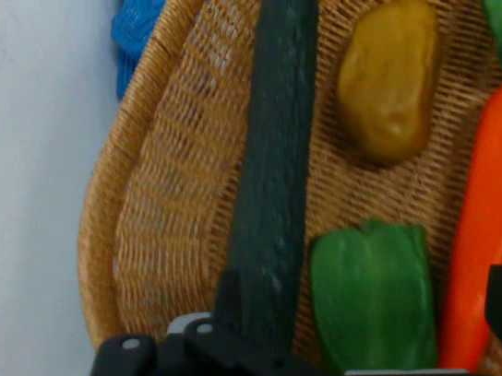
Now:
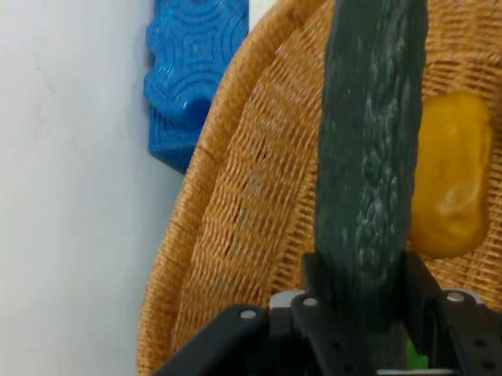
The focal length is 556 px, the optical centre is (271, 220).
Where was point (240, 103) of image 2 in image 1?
[198, 1]
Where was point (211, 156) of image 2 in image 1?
[165, 48]
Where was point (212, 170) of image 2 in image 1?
[167, 67]
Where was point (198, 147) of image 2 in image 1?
[151, 38]
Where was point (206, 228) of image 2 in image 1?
[159, 127]
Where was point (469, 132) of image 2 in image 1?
[414, 35]
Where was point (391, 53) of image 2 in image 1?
out of view
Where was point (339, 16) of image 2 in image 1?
out of view
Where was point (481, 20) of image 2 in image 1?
out of view
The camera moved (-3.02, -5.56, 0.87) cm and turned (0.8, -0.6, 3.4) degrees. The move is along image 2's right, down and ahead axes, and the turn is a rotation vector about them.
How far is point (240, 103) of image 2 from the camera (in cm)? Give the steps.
Match in image 1: (198, 1)
Lens distortion: small
Without the rotation = (198, 1) rotated by (-0.8, 0.6, -3.4) degrees = (192, 15)
Parallax in y = 15 − 103 = -88 px
Pixels from centre = 15 − 220 = -205 px
Depth = (focal length × move down − pixels from centre × move ahead) / parallax = (556 × (-5.56) − (-205) × 0.87) / (-88) = (-3091.36 − (-178.35)) / (-88) = -2913.01 / (-88) = 33.1 cm
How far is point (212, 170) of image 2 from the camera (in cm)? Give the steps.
Match in image 1: (167, 67)
Lens distortion: small
Without the rotation = (167, 67) rotated by (-0.8, 0.6, -3.4) degrees = (165, 82)
Parallax in y = 82 − 170 = -88 px
Pixels from centre = 82 − 220 = -138 px
Depth = (focal length × move down − pixels from centre × move ahead) / parallax = (556 × (-5.56) − (-138) × 0.87) / (-88) = (-3091.36 − (-120.06)) / (-88) = -2971.3 / (-88) = 33.8 cm
